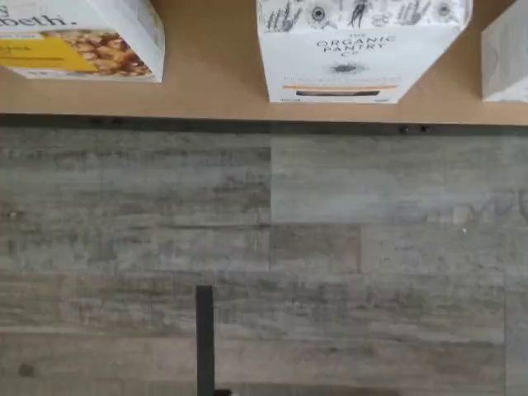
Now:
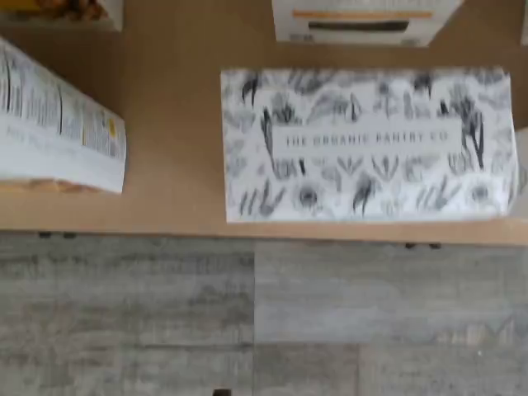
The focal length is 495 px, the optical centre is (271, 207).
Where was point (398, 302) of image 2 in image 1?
[394, 188]
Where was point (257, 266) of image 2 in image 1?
[273, 159]
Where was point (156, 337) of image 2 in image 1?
[187, 219]
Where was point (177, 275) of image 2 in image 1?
[205, 166]
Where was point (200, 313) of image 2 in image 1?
[225, 199]
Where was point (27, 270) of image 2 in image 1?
[77, 163]
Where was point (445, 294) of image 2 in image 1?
[435, 181]
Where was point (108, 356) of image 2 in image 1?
[147, 235]
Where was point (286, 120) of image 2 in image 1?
out of view
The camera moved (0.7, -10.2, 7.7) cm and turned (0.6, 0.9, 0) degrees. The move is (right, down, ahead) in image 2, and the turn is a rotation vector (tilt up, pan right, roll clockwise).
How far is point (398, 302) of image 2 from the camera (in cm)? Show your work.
In image 1: (394, 188)
Lens distortion: small
Corrected for the turn = (394, 188) rotated by (-0.6, -0.9, 0) degrees = (386, 193)
Disparity in y = 193 − 302 = -109 px
Pixels from centre = 193 − 207 = -14 px
Depth = (focal length × move down − pixels from centre × move ahead) ÷ disparity = (495 × (-10.2) − (-14) × 7.7) ÷ (-109) = (-5049 − (-107.8)) ÷ (-109) = -4941.2 ÷ (-109) = 45.3 cm
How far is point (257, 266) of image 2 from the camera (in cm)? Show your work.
In image 1: (273, 159)
Lens distortion: small
Corrected for the turn = (273, 159) rotated by (-0.6, -0.9, 0) degrees = (265, 164)
Disparity in y = 164 − 266 = -102 px
Pixels from centre = 164 − 207 = -43 px
Depth = (focal length × move down − pixels from centre × move ahead) ÷ disparity = (495 × (-10.2) − (-43) × 7.7) ÷ (-102) = (-5049 − (-331.1)) ÷ (-102) = -4717.9 ÷ (-102) = 46.3 cm
